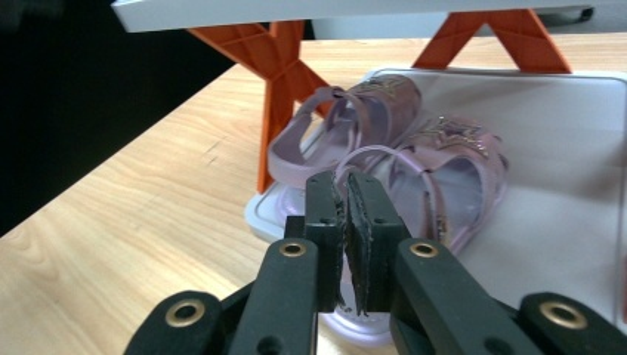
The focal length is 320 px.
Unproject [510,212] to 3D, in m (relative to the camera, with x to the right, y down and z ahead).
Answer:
(0.125, 0.021, 0.200)

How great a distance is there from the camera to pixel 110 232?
0.307 m

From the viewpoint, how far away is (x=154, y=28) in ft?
0.464

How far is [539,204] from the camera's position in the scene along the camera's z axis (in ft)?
0.652

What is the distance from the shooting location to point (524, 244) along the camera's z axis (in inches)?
7.21

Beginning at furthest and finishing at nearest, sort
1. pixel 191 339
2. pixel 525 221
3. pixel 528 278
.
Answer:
pixel 525 221 > pixel 528 278 > pixel 191 339

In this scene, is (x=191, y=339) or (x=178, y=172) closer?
(x=191, y=339)

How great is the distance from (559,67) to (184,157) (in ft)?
1.249

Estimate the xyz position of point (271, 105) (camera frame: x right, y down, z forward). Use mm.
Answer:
(-32, -57, 253)

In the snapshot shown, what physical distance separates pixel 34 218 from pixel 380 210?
43.5 cm

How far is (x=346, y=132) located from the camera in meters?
0.229

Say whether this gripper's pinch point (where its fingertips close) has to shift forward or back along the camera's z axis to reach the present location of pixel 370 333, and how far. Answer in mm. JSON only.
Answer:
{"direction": "forward", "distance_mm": 50}

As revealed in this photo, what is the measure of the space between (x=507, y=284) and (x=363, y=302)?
13.0cm

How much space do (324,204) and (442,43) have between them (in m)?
0.299

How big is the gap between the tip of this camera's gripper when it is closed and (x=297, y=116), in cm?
13.5

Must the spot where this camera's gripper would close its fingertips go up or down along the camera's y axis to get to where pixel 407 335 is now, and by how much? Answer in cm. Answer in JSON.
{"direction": "down", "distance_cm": 2.5}

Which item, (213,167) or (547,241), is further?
(213,167)

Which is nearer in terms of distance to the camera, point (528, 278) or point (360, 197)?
point (360, 197)

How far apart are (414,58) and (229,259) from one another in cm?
32.0

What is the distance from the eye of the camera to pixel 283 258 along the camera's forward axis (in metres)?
0.068

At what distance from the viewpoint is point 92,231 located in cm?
31.6

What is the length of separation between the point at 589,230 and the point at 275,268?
0.651 ft

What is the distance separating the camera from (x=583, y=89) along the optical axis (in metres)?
0.259

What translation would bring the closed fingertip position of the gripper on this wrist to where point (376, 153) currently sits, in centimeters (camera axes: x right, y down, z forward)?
(2.5, -2.2, 5.9)

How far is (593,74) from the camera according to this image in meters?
0.268

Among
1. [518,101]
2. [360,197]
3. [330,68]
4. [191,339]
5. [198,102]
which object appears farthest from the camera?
[198,102]

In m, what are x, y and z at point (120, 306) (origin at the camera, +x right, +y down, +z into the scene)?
(-0.144, 0.097, 0.240)
